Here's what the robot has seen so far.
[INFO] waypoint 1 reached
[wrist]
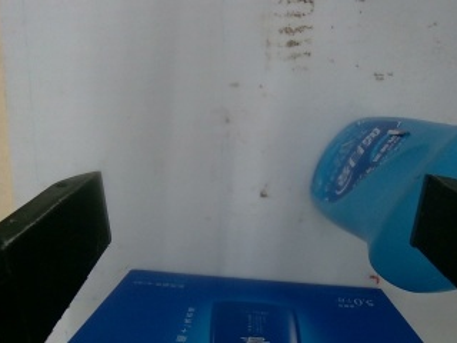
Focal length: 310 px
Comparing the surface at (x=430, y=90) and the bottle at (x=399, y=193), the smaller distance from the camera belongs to the bottle at (x=399, y=193).
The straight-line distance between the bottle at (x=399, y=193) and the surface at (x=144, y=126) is 21.8 cm.
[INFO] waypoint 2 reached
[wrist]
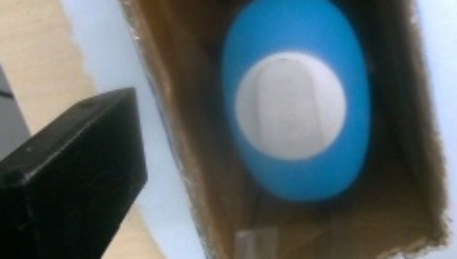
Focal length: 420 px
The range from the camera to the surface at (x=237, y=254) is 18.7 cm.
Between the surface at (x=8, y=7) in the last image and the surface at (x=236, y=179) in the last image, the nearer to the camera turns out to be the surface at (x=236, y=179) in the last image.
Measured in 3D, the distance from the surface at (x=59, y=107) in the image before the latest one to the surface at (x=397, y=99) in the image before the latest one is 30.4 cm.
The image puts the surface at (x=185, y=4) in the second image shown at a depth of 20.4 cm.
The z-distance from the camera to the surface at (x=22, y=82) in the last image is 39.1 cm.
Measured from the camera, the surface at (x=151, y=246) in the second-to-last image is 30.2 cm away.
